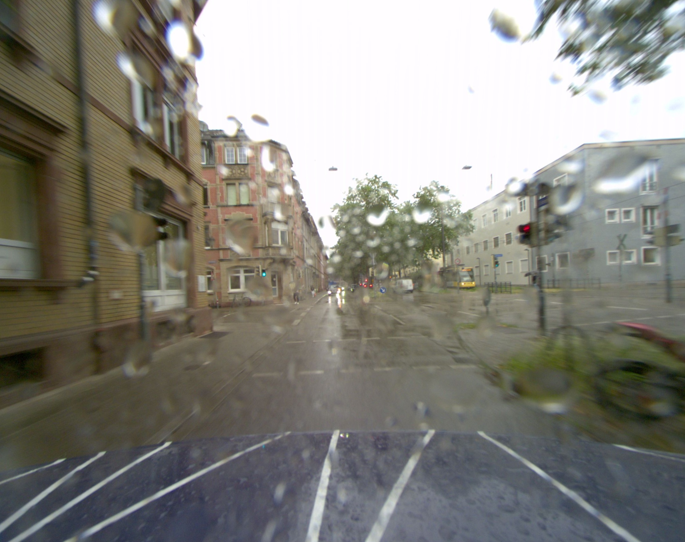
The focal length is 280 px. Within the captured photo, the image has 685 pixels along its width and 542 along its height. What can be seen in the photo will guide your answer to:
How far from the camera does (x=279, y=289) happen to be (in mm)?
24064

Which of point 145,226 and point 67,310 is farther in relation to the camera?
point 145,226

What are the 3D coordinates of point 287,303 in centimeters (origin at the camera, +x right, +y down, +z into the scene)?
(-477, 281, 2381)

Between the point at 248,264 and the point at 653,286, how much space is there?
32258 mm

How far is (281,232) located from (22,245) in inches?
769

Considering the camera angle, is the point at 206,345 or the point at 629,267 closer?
the point at 206,345

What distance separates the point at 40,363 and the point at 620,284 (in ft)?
109

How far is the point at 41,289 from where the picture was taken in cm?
403

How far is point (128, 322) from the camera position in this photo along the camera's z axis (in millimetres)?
5560

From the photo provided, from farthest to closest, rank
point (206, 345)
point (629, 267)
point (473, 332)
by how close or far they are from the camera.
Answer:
point (629, 267), point (473, 332), point (206, 345)

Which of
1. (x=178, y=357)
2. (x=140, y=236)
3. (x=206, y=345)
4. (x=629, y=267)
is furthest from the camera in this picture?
(x=629, y=267)

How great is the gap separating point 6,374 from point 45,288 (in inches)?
48.3

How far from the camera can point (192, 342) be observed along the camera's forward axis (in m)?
7.72

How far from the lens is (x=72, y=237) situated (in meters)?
4.61

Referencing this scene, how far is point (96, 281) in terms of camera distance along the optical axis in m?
4.92

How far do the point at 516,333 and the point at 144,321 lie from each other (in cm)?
948

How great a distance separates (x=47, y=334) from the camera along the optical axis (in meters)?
4.02

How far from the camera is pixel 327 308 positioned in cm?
1892

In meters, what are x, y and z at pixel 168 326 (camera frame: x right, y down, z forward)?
(-4.29, 1.38, 6.74)

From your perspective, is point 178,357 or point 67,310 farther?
point 178,357

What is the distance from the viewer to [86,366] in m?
4.49

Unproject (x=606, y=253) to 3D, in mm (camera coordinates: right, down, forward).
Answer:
(24130, -1480, 26457)

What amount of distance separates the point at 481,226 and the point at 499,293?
24.9 meters
